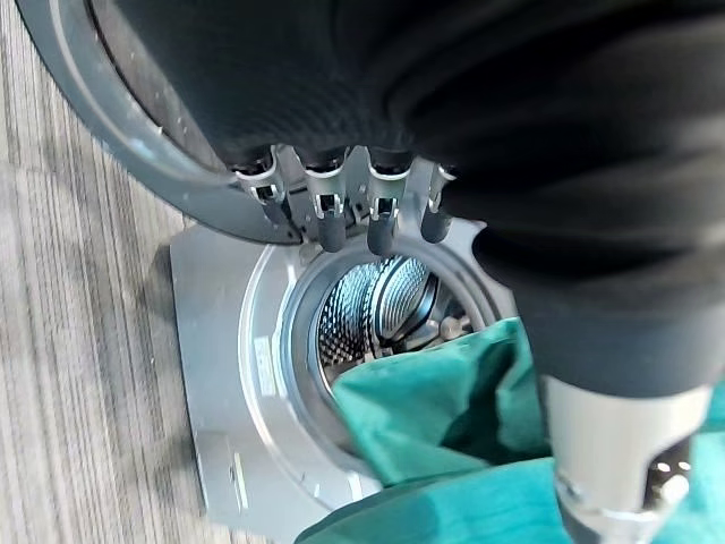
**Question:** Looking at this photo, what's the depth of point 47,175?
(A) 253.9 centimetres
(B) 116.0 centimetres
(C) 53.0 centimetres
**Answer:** (C) 53.0 centimetres

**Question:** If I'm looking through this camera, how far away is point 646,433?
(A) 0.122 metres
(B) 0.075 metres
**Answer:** (B) 0.075 metres

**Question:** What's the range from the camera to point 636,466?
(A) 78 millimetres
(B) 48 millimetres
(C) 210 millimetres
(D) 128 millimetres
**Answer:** (A) 78 millimetres

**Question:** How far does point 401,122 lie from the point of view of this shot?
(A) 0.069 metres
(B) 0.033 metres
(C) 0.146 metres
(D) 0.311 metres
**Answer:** (A) 0.069 metres

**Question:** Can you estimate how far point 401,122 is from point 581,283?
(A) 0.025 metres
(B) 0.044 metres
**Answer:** (B) 0.044 metres

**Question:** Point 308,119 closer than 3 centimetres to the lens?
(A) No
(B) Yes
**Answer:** (A) No

